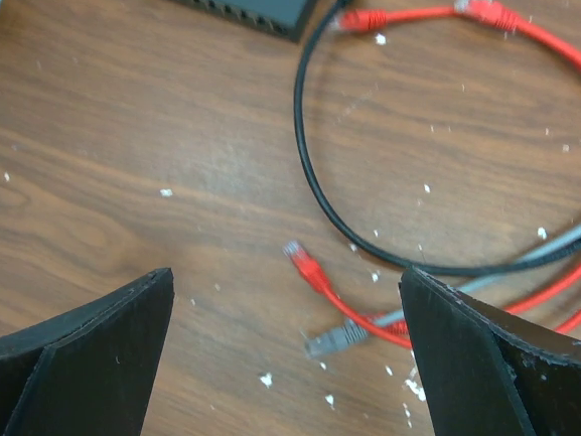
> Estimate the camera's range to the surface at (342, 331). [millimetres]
271 mm.
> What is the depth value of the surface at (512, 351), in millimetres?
77 mm.
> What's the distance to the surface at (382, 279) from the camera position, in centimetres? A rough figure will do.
28 cm.
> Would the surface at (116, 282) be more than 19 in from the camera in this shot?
No.
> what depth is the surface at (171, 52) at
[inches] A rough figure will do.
13 in.
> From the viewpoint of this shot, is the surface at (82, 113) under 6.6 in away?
No.
